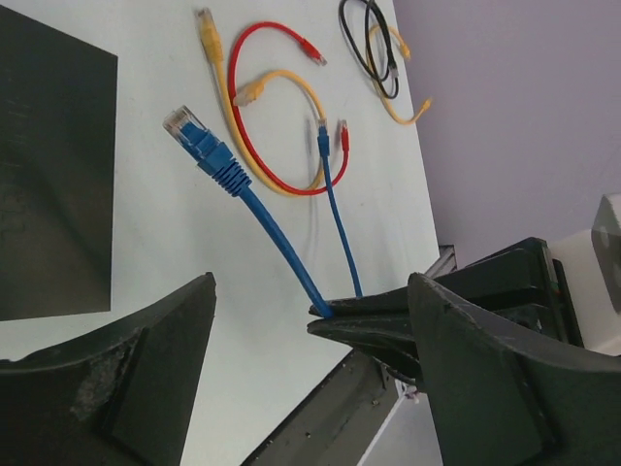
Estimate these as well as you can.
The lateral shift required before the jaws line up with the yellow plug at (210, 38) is 8.5 centimetres left.
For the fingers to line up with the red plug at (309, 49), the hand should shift 0.2 centimetres left.
